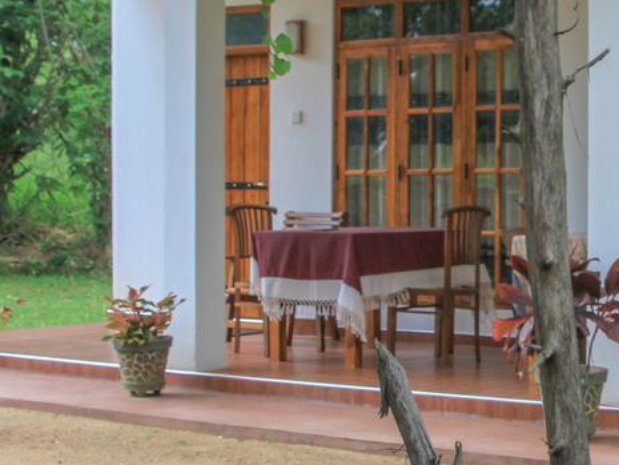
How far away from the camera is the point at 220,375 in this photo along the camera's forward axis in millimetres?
8694

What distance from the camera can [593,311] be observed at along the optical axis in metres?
6.38

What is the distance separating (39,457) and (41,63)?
47.9 feet

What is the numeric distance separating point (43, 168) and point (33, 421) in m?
16.4

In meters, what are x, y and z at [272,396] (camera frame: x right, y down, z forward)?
(-0.20, 0.93, 8.36)

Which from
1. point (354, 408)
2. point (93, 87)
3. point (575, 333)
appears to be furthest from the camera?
point (93, 87)

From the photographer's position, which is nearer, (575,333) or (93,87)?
(575,333)

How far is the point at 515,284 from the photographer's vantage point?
22.1ft

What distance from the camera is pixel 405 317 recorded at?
33.7 ft

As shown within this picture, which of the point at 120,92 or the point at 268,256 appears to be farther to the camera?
the point at 120,92

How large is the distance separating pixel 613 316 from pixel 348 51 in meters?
4.57

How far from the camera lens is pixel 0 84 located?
20.2 metres

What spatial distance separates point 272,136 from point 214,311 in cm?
239

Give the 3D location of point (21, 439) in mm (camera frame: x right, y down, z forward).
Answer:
(-1437, 1042, 7579)

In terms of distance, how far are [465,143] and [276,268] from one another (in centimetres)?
196

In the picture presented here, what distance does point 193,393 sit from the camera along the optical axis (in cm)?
864

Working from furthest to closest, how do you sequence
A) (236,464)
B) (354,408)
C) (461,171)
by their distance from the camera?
(461,171) → (354,408) → (236,464)

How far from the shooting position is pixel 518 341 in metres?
6.40

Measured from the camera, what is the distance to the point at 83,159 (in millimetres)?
21424

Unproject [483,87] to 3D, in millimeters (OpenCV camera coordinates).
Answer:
(1191, -994, 9801)

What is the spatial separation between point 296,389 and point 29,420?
1446mm

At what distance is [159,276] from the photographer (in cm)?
1043

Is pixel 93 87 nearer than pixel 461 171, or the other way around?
pixel 461 171
